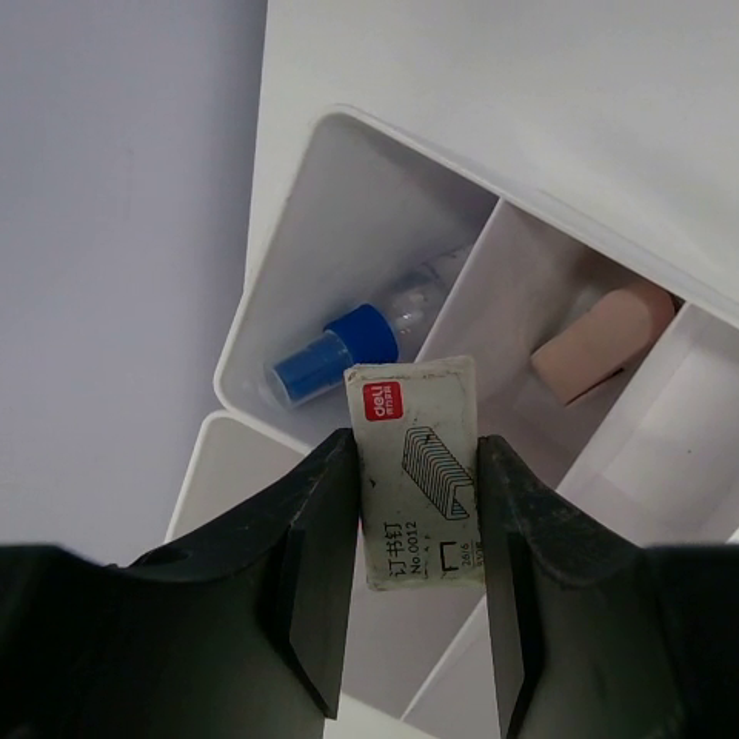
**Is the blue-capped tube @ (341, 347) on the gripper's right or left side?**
To reach the blue-capped tube @ (341, 347), the hand has to go left.

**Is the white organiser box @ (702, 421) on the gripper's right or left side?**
To reach the white organiser box @ (702, 421), the hand has to go right.

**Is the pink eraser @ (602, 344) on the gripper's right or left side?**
To reach the pink eraser @ (602, 344), the hand has to go right.

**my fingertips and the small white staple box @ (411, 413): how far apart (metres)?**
The small white staple box @ (411, 413) lies roughly 0.016 metres from the fingertips.

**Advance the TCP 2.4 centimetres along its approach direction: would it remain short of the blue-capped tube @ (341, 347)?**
yes

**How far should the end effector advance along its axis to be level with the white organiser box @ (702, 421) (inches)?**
In the gripper's forward direction, the gap from the tips to the white organiser box @ (702, 421) measures 2.1 inches.

